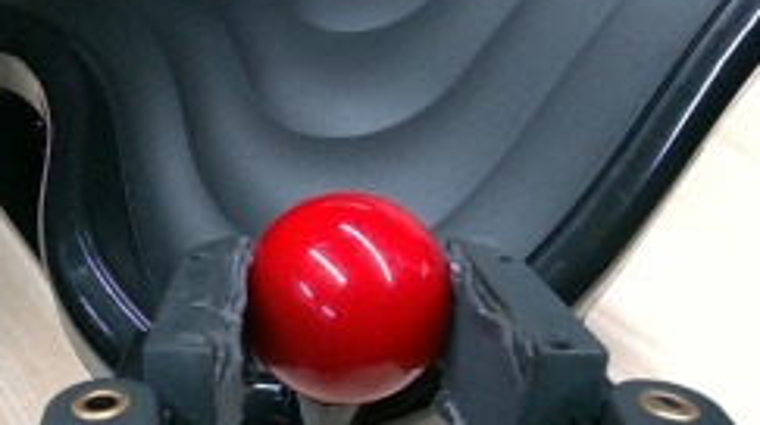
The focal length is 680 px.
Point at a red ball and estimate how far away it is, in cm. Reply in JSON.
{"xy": [348, 292], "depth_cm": 8.9}
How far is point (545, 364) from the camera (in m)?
0.07
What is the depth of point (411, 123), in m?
0.17
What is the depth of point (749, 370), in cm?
26.1
